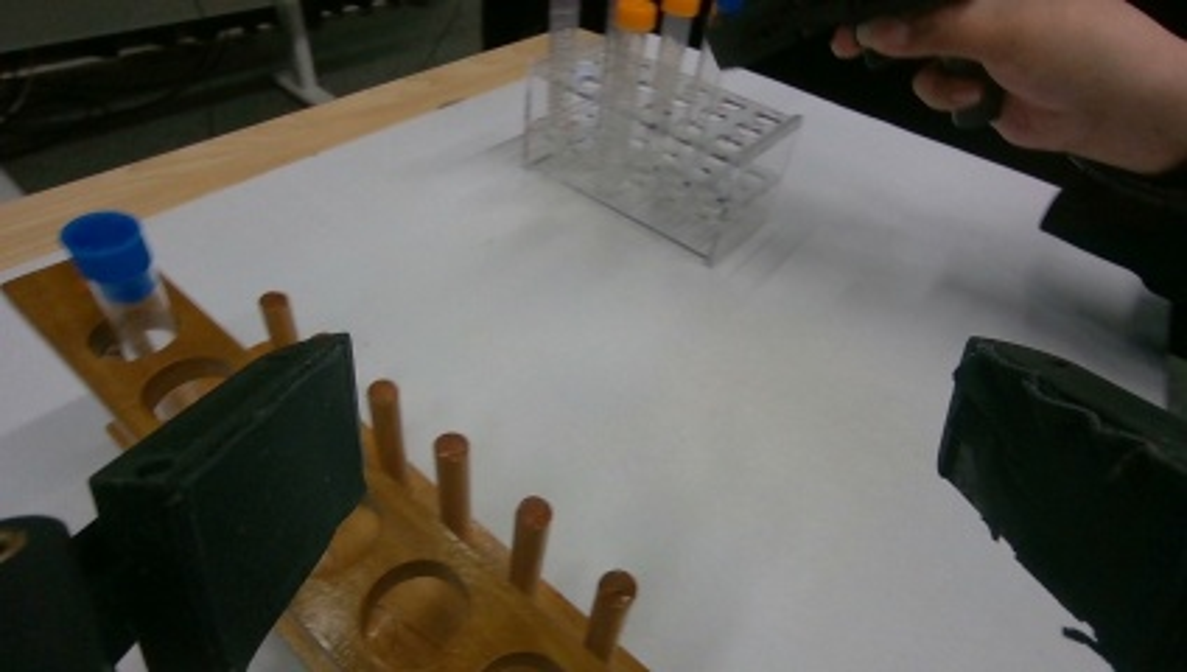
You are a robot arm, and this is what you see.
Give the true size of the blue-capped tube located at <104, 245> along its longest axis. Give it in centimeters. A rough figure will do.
4 centimeters.
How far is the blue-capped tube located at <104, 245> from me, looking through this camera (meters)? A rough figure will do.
0.15 meters.
